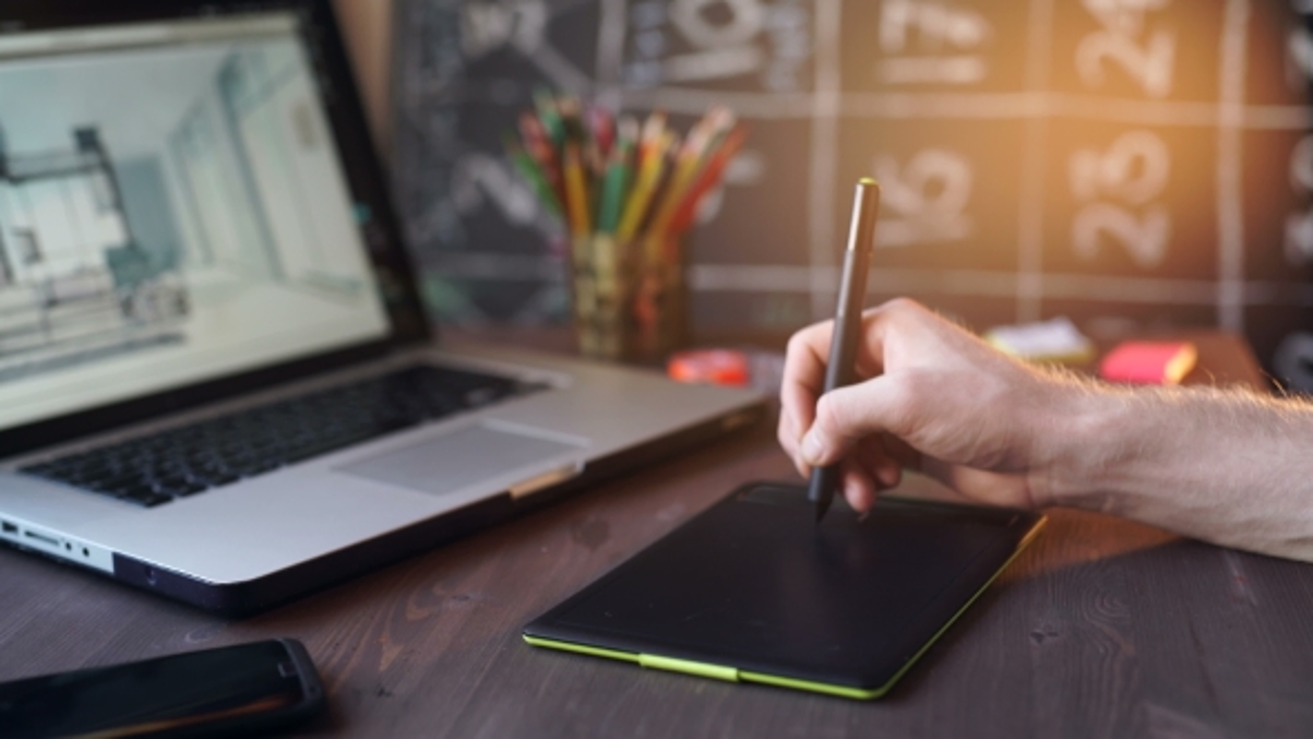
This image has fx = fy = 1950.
Q1. Need depth of the stylus pen @ <844, 321> from the camera.
A1. 916 millimetres

Q2. Is the cup of colored pencils @ <624, 214> at a shallower depth than the surface at <112, 121>?
A2. no

Q3. Give me the direct distance from the cup of colored pencils @ <624, 214> to the laptop keyboard @ <274, 435>.
A3. 324 millimetres

